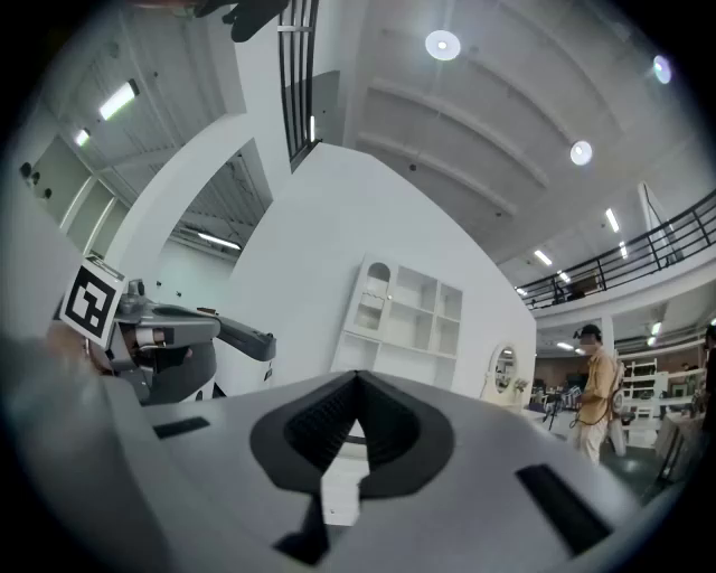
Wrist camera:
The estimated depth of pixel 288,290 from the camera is 1.39 m.
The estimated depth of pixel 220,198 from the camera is 2.07 m.
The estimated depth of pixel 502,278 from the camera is 1.96 m.
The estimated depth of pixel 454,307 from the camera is 1.47 m.
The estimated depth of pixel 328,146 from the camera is 2.05 m.
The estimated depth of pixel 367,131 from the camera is 3.76 m.
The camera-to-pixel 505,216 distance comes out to 4.49 m.
